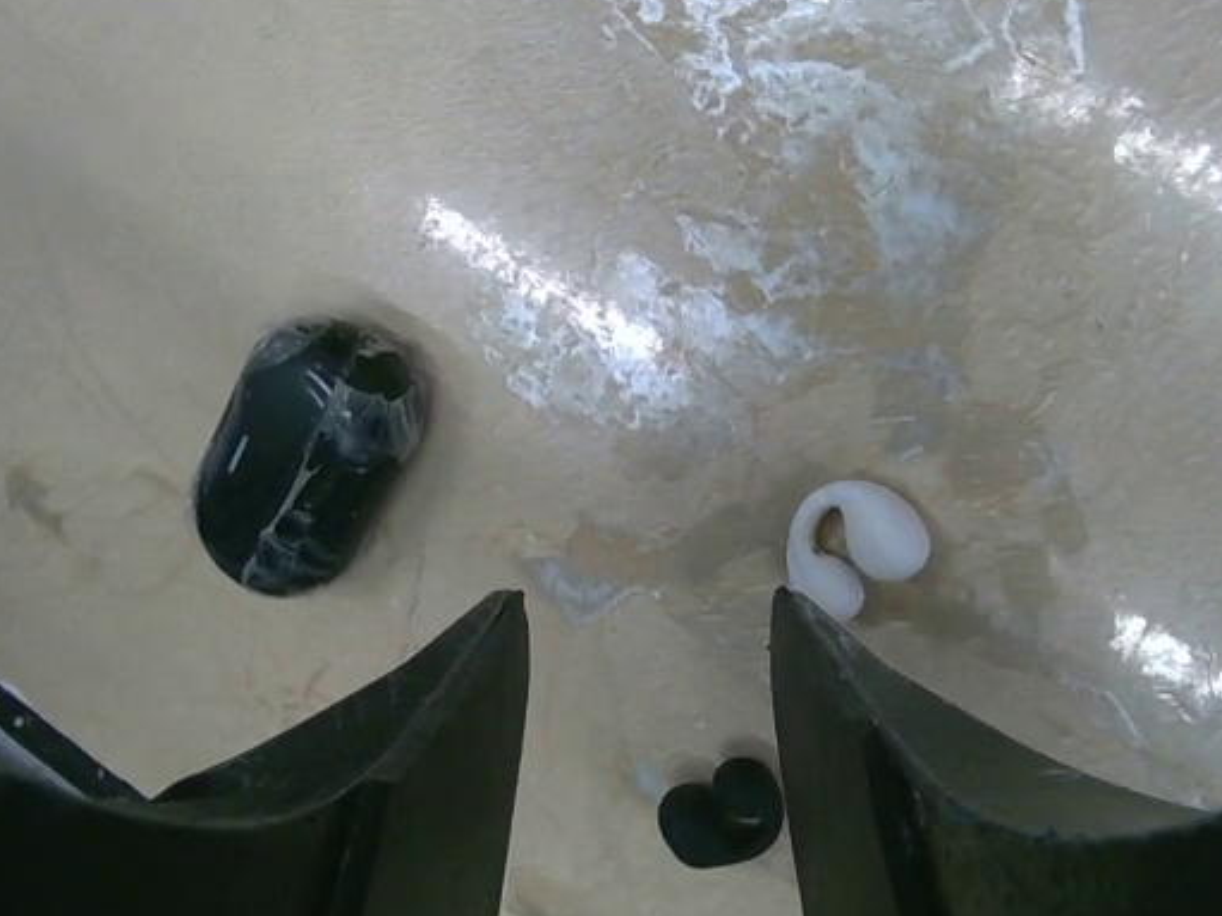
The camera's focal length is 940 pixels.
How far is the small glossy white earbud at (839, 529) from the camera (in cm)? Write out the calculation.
Actual span ≈ 2.0 cm
Endpoints: (815, 494), (875, 580)
Span in the image = √((875 − 815)² + (580 − 494)²) = 105 px
Distance = focal length × actual span / span in the image = 940 × 2.0 / 105 = 17.9 cm
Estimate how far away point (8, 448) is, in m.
0.25
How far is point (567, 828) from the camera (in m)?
0.22
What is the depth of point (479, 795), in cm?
10.6
